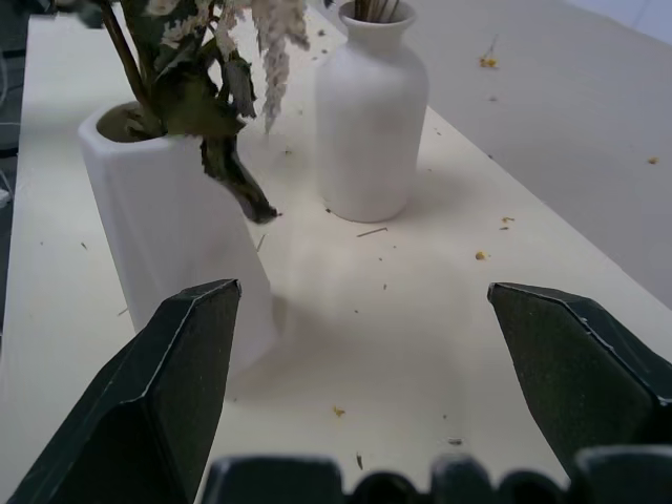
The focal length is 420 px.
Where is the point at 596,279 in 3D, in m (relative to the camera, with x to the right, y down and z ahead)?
(0.186, 0.019, 0.286)

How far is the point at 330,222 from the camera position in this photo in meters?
0.331

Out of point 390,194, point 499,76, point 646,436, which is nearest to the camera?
point 646,436

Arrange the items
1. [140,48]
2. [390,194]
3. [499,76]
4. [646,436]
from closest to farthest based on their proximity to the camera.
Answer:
1. [646,436]
2. [140,48]
3. [390,194]
4. [499,76]

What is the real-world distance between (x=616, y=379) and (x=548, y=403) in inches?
0.75

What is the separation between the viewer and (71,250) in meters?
0.311

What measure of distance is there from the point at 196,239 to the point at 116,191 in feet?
0.113

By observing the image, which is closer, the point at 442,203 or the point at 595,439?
the point at 595,439

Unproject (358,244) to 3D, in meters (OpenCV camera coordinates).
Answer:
(0.021, -0.006, 0.318)

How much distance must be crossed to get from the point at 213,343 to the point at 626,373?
0.071 m

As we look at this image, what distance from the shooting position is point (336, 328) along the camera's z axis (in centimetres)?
27.0

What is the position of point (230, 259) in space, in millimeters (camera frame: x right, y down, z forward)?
(-45, 3, 184)

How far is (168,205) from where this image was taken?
0.153 metres

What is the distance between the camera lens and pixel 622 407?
62mm

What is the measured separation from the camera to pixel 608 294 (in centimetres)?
27.6

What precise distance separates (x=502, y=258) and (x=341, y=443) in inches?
7.01

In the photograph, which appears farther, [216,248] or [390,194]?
[390,194]

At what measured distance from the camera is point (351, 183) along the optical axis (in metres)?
0.293

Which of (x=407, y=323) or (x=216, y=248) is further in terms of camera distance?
(x=407, y=323)

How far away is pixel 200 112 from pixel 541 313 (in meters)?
0.124

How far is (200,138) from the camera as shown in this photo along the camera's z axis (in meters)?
0.150

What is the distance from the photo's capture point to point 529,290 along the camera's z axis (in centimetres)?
8.9

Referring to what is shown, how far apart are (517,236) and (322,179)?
0.158m
